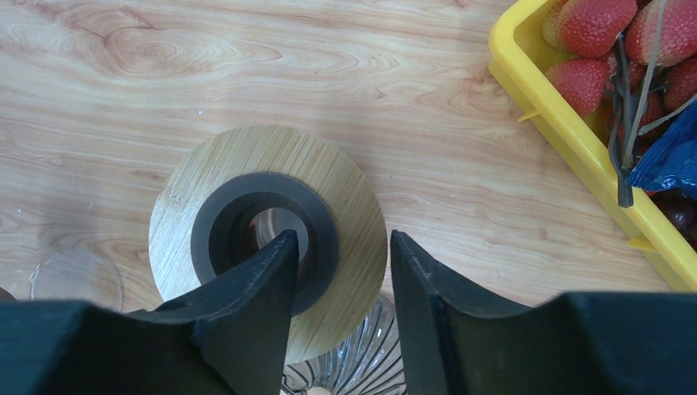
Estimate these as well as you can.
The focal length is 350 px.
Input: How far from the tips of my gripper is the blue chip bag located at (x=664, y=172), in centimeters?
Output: 17.6 centimeters
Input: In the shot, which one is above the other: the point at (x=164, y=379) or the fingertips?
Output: The fingertips
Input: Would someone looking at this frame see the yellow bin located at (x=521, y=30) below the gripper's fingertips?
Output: No
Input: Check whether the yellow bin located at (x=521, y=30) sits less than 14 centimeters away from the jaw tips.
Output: No
